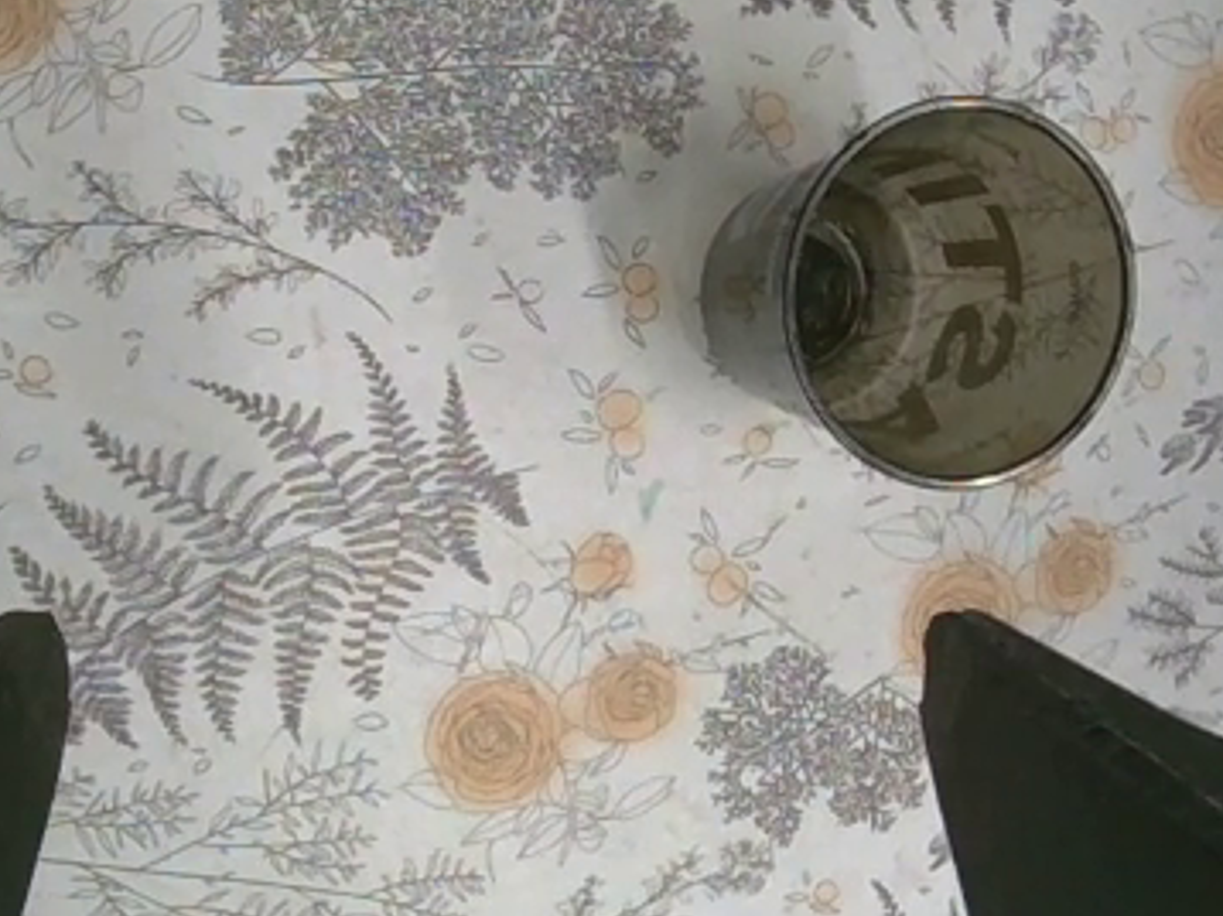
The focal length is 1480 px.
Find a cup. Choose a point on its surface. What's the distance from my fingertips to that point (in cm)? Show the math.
Where the fingertips would meet: pixel (501, 625), depth ~ 14.9 cm
Cup: pixel (924, 261), depth ~ 41.4 cm
Forward = object depth - fingertip depth = 41.4 - 14.9 = 26.5 cm
Right of the fingertips ~ 11.5 cm
Down from the fingertips ~ -6.9 cm
Total distance = sqrt(forward**2 + right**2 + down**2) = sqrt(26.5**2 + 11.5**2 + (-6.9)**2) = 29.7 cm
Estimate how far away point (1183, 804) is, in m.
0.09
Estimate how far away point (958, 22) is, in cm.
42.8
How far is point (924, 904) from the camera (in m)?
0.46
